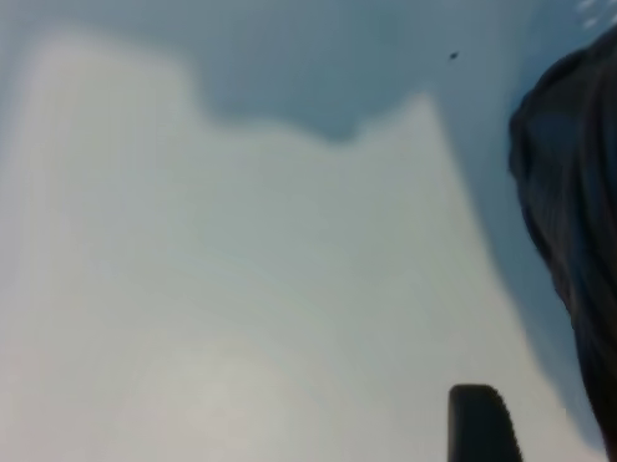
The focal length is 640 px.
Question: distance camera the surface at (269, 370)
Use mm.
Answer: 249 mm

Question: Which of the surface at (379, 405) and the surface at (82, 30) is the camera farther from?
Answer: the surface at (379, 405)

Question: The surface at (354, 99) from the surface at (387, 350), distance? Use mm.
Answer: 95 mm

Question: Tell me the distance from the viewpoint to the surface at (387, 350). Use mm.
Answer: 247 mm

